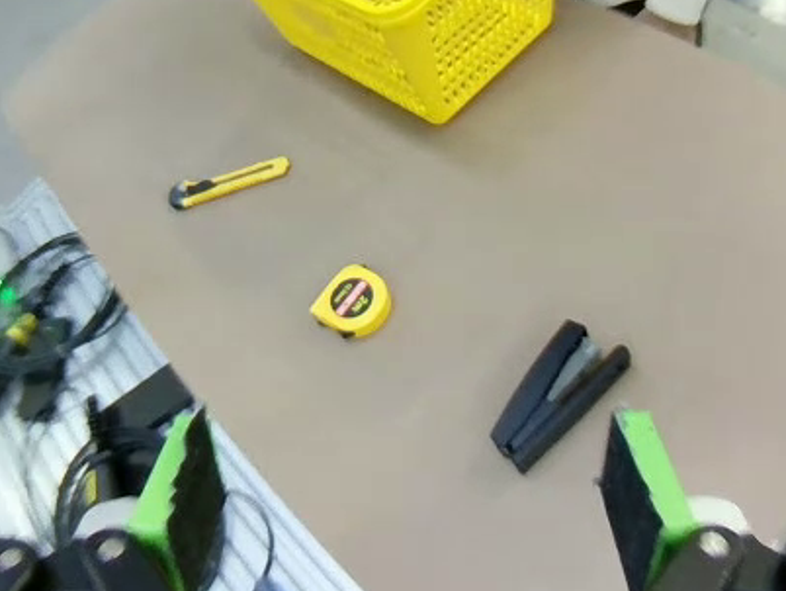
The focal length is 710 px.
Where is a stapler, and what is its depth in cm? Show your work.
Location: (573, 370)
Opposite edges: (529, 367), (580, 416)
Apparent size = √((580 − 529)² + (416 − 367)²) = 71 px
Actual size ≈ 5.3 cm
Distance = focal length × actual size / apparent size = 710 × 5.3 / 71 = 53.0 cm
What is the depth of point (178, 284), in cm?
70.0
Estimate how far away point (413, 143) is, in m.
0.72
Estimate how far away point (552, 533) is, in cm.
47.0
